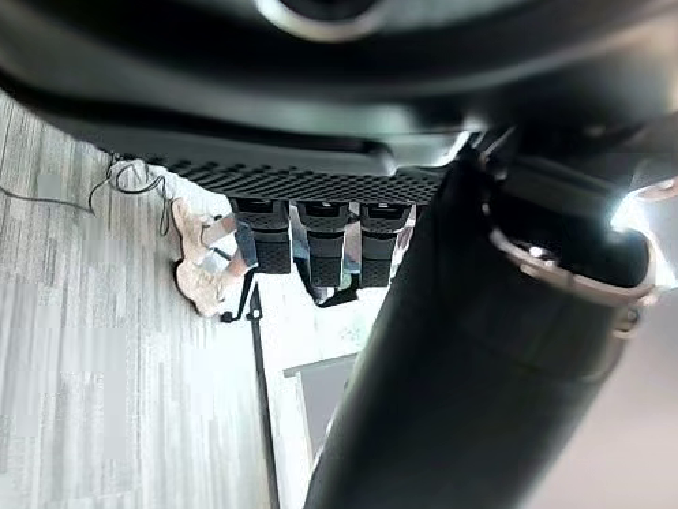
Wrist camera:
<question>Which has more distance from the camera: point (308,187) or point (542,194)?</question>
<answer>Point (308,187)</answer>
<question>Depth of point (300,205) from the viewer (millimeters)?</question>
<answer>Approximately 155 millimetres</answer>
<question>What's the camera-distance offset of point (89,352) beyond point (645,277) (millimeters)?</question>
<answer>Approximately 962 millimetres</answer>
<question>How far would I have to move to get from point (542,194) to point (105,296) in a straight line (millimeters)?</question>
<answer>Approximately 1262 millimetres</answer>
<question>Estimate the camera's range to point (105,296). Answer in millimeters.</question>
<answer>Approximately 1142 millimetres</answer>
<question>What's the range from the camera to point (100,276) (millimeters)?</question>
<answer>Approximately 1146 millimetres</answer>
